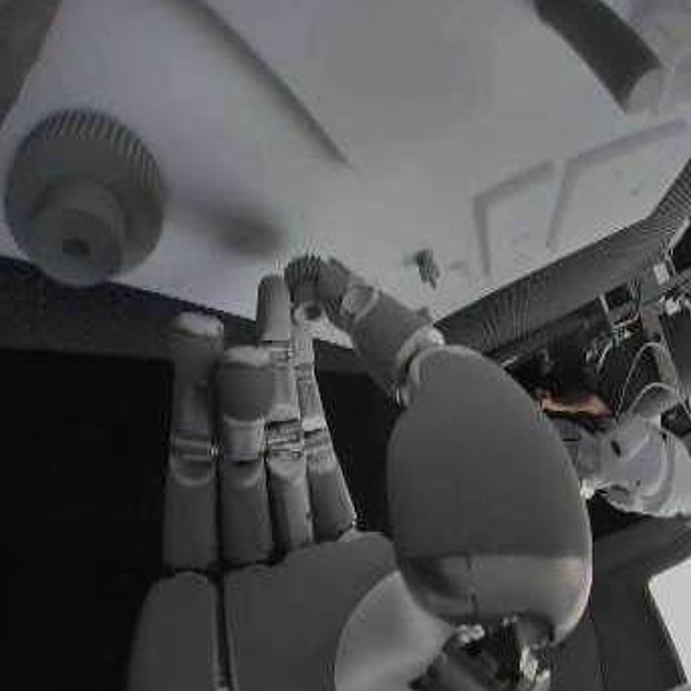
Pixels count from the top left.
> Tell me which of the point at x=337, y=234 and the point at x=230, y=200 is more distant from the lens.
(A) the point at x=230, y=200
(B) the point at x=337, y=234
(B) the point at x=337, y=234
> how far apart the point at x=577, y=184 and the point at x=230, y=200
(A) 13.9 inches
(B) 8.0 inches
(B) 8.0 inches
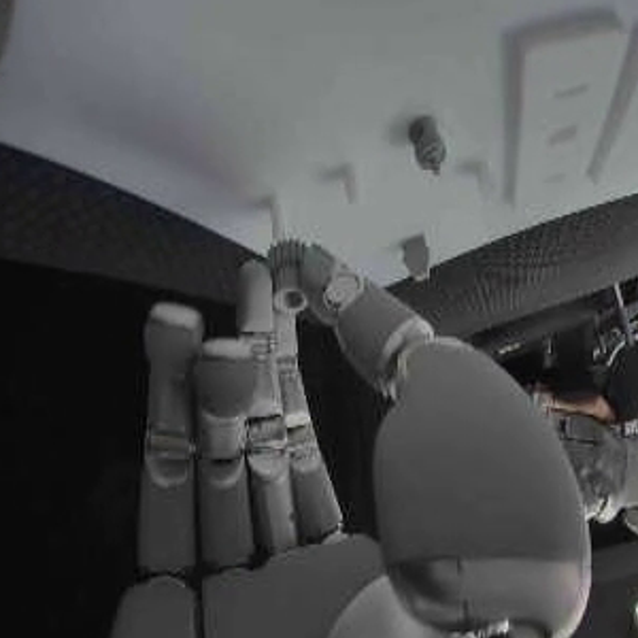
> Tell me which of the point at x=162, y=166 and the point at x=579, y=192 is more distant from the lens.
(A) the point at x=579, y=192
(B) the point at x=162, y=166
(A) the point at x=579, y=192
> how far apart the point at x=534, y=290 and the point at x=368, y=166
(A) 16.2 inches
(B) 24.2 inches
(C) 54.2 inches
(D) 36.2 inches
(A) 16.2 inches
